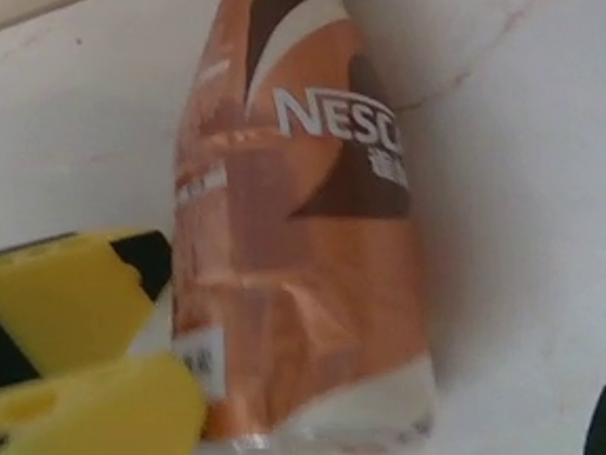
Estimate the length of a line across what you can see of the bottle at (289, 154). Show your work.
True size: about 5.3 cm
Edges: (176, 166), (400, 144)
Size in the image = sqrt((400 - 176)^2 + (166 - 144)^2) = 225 px
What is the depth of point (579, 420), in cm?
17.4
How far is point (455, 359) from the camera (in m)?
0.198
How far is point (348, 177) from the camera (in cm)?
18.2
